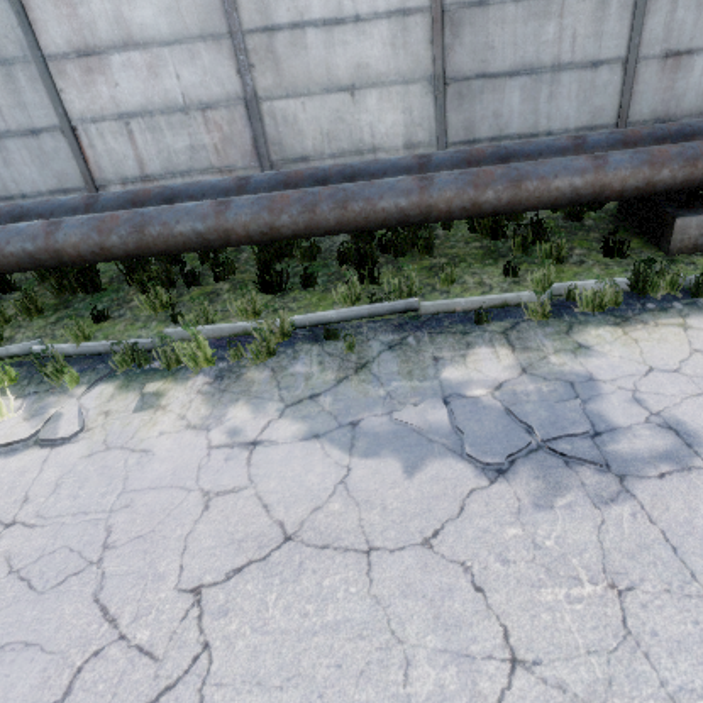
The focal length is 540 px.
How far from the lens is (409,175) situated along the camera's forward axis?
7.03 meters

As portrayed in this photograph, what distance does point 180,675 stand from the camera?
10.7 feet

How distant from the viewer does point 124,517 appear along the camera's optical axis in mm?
4341

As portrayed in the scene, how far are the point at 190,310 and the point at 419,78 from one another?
16.2ft

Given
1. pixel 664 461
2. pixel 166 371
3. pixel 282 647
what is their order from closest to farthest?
1. pixel 282 647
2. pixel 664 461
3. pixel 166 371

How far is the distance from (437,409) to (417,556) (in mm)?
1464

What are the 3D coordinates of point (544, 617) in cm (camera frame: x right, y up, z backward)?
(117, -160, -319)

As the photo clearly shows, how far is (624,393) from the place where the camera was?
469 centimetres

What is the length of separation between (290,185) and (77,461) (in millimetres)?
4167

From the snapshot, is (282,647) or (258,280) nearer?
(282,647)

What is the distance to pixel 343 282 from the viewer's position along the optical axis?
7.23 metres

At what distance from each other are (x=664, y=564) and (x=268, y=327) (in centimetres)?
405

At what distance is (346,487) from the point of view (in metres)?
4.27

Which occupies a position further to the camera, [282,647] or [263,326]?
[263,326]

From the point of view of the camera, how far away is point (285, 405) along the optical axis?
206 inches

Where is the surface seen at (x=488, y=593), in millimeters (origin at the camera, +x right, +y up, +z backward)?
(874, -1531, -3367)

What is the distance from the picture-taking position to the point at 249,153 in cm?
891

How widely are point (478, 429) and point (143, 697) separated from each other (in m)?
2.97

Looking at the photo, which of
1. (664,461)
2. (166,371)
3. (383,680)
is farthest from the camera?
(166,371)

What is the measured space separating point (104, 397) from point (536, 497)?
14.3 ft

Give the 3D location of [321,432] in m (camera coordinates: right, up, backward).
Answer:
(-0.26, -0.72, -4.83)

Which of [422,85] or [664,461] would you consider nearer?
[664,461]

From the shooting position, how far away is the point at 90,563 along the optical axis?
13.2ft
